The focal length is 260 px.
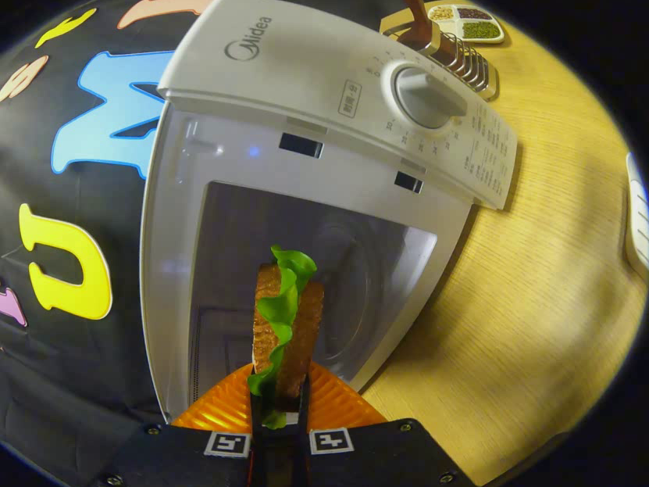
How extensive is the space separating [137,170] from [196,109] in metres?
0.402

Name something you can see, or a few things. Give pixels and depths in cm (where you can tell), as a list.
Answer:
- white microwave (322,74): 7.4 cm
- white tray (638,222)
- wooden table (540,284)

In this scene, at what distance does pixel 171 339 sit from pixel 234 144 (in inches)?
5.36

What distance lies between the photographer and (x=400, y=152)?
10.6cm

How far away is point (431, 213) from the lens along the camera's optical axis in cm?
16.2

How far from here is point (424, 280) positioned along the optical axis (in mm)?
201

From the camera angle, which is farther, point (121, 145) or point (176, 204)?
point (121, 145)

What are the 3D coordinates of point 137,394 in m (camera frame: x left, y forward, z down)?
(0.497, 0.425, 0.482)

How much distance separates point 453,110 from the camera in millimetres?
91

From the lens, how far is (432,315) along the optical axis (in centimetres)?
23.3

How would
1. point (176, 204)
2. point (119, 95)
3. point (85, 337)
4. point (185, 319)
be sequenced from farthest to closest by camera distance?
point (85, 337) → point (119, 95) → point (185, 319) → point (176, 204)

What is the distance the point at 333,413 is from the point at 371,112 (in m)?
0.136

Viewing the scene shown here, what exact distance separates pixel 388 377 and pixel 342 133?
294 millimetres

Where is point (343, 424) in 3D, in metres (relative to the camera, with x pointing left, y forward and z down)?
(-0.011, 0.069, 0.074)

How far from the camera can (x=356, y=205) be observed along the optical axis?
0.136 meters

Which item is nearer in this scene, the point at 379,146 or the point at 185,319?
the point at 379,146

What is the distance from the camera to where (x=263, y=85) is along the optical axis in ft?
0.234

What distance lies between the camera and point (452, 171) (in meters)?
0.120
